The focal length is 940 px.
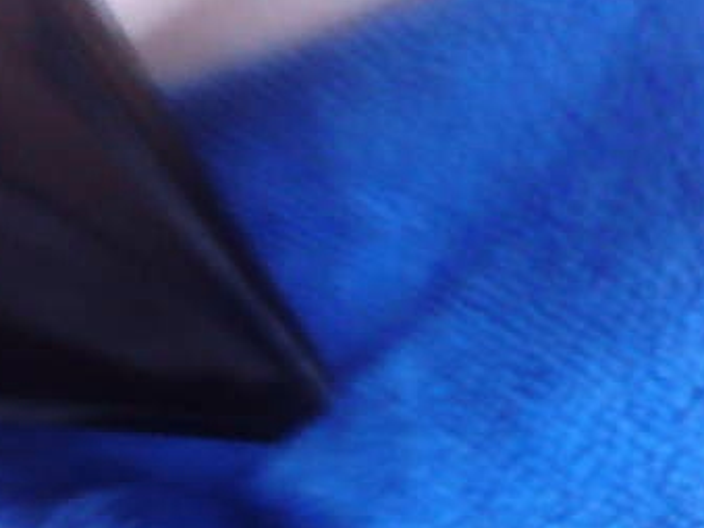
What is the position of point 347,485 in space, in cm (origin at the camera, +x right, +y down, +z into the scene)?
(-0.1, 2.8, 11.9)

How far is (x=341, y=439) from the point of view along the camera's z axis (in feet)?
0.397

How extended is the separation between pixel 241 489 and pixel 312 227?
35mm

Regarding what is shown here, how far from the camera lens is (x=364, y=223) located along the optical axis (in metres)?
0.124

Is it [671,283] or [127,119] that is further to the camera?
[671,283]

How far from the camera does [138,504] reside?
105mm

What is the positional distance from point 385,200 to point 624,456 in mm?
44

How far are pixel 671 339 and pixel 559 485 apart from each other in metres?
0.023

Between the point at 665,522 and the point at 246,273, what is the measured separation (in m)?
0.061

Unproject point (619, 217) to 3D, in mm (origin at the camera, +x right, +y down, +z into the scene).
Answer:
(33, -6, 119)

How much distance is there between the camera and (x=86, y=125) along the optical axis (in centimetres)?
8.1

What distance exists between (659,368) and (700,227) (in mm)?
18

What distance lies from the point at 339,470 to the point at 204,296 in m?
0.035

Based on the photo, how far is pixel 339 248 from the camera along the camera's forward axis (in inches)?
4.88

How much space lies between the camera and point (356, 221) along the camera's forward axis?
12.4 centimetres

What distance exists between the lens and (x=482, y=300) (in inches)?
4.79

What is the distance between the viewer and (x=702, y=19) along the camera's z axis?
11.8 centimetres

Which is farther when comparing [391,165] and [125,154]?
[391,165]

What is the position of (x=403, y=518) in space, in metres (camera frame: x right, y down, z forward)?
(0.007, 0.032, 0.118)

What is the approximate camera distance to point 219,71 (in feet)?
0.431
